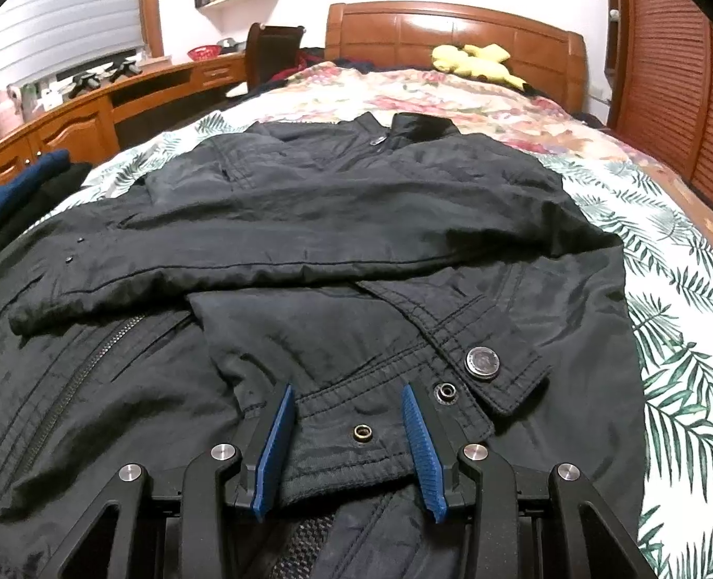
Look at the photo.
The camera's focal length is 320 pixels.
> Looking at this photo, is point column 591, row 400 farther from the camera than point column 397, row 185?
no
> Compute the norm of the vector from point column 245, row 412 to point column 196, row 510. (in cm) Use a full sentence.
The straight-line distance between point column 245, row 412 and point column 196, row 510 is 6.0 cm.
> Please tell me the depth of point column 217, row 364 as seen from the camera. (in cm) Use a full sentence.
In camera coordinates, point column 217, row 364 has a depth of 12.3 cm.
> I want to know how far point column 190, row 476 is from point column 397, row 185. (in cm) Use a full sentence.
Measured in 3D, the distance from point column 190, row 476 to point column 397, row 185 is 19.0 cm.
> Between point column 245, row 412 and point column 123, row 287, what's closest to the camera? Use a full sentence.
Comparing point column 245, row 412 with point column 123, row 287, the nearer to the camera is point column 245, row 412.
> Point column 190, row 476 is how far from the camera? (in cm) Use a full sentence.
Relative to the camera, point column 190, row 476 sits at a depth of 6.0 cm.
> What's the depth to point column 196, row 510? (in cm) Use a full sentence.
Along the camera's viewing axis, point column 196, row 510 is 5.0 cm out.
